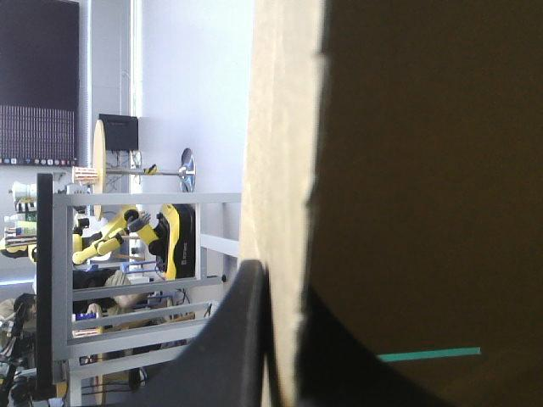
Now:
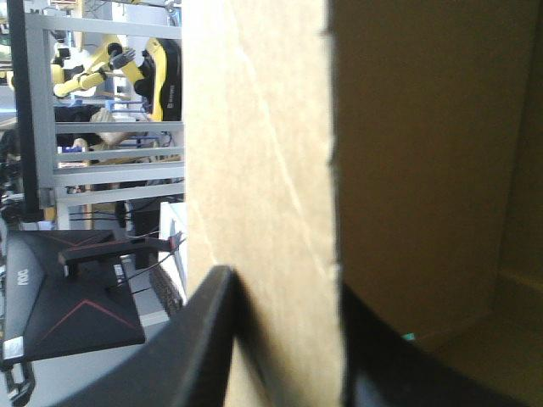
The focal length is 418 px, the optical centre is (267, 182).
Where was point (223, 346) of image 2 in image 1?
on the gripper
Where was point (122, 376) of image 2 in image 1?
on the gripper
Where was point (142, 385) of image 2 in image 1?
on the gripper
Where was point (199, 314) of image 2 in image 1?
on the gripper
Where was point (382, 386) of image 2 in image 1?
on the gripper
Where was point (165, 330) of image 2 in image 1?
on the gripper
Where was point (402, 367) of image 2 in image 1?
on the gripper
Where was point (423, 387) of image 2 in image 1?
on the gripper
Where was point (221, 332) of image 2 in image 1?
on the gripper
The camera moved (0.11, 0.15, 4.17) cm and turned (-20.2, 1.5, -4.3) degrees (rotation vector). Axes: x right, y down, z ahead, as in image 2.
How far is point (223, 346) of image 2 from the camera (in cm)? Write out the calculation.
Same point in image 1: it moves with the camera, so can't triangulate
Depth ≈ 9.4 cm
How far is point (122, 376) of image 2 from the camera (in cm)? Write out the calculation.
Same point in image 1: it moves with the camera, so can't triangulate
Depth ≈ 6.7 cm
